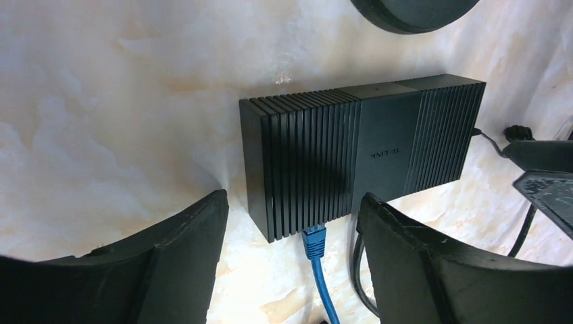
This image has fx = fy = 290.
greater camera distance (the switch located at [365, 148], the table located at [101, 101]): switch
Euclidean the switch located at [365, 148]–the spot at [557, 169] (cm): 17.1
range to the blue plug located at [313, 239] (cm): 17.0
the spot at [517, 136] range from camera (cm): 24.0
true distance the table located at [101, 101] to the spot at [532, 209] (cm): 40.6
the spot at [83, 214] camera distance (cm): 12.6
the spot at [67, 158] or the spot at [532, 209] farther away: spot at [532, 209]
